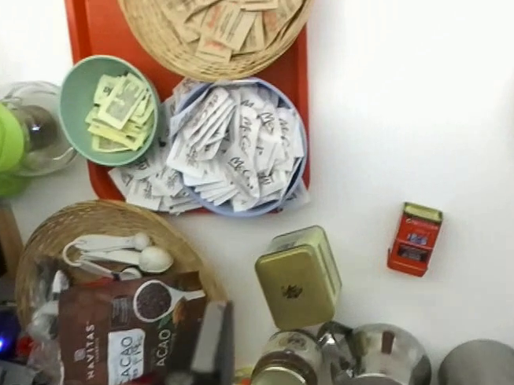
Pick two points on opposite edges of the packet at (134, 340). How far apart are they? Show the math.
True size: about 11.6 cm
Opposite edges: (128, 281), (138, 378)
Size in the image = sqrt((138 - 128)^2 + (378 - 281)^2) = 98 px
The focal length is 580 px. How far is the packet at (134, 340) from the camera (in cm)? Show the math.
Distance from the camera = focal length * true size / size in the image = 580 * 11.6 / 98 = 68.7 cm
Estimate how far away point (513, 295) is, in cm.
67.3
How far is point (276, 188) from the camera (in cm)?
59.3
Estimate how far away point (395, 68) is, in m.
0.623
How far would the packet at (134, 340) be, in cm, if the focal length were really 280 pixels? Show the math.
Distance from the camera = focal length * true size / size in the image = 280 * 11.6 / 98 = 33.1 cm
